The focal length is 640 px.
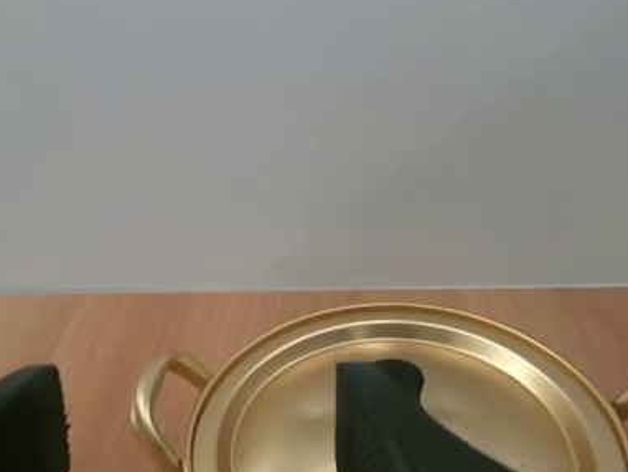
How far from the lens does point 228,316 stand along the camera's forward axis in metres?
0.44

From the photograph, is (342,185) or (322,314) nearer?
(322,314)

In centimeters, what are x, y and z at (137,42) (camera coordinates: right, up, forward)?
(-10.5, 11.5, 37.4)

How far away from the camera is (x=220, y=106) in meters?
0.39

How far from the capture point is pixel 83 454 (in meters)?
0.33

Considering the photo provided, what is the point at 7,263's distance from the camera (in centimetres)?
46.1

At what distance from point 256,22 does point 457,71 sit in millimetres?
121

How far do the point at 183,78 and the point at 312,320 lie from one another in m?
0.17

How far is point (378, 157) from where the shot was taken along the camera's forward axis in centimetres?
41.1

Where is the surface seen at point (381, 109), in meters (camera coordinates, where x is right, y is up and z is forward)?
(0.041, 0.077, 0.395)

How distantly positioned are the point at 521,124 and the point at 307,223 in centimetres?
14.9

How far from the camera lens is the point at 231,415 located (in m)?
0.26

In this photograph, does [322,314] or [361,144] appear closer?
[322,314]

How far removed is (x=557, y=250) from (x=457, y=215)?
0.236 feet

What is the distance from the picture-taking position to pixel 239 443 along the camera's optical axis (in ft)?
0.83

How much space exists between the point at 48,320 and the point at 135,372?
0.10m

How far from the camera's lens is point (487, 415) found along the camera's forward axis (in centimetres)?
26.1

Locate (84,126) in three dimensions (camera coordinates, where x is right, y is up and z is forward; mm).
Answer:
(-147, 70, 402)

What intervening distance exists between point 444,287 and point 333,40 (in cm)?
19.0

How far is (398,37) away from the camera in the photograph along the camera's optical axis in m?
0.37

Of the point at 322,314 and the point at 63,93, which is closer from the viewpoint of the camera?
the point at 322,314
